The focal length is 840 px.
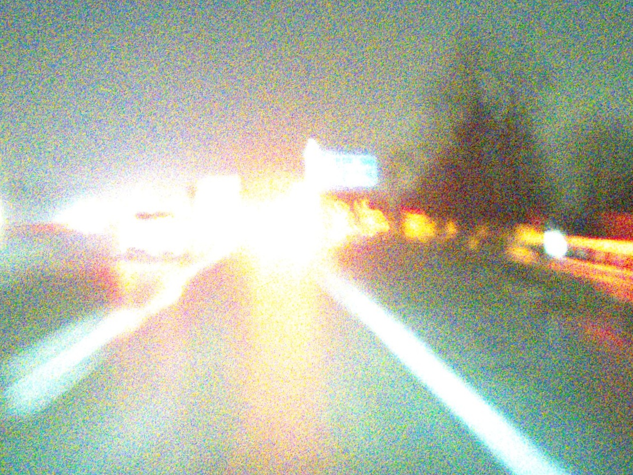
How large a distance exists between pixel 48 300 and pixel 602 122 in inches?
894

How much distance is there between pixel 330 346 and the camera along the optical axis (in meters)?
10.1

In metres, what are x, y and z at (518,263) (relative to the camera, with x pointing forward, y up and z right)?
(25.09, -0.72, 5.93)

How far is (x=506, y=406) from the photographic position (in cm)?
723

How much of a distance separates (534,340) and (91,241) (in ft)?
59.2

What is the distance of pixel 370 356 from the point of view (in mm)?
9744

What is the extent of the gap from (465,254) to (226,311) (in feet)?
66.2

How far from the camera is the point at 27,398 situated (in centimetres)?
709

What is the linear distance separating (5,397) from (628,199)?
22069 mm

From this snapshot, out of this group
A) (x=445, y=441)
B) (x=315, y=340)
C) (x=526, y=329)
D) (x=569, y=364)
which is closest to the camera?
(x=445, y=441)

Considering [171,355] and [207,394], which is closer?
[207,394]

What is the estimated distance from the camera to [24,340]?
10.3 meters

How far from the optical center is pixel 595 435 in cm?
621

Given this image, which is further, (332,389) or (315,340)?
(315,340)

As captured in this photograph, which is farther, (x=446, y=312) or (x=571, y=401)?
(x=446, y=312)

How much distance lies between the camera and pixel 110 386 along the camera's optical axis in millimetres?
7610

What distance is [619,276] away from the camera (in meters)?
14.4

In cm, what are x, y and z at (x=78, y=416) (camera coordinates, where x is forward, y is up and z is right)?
(648, -131, -183)

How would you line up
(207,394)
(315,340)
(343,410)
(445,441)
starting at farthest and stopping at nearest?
(315,340) > (207,394) > (343,410) > (445,441)

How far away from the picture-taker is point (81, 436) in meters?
6.00

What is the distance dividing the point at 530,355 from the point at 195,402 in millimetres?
4321

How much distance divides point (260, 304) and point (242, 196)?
144ft

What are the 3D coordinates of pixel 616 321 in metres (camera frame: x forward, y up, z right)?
(12.65, -1.18, 4.42)
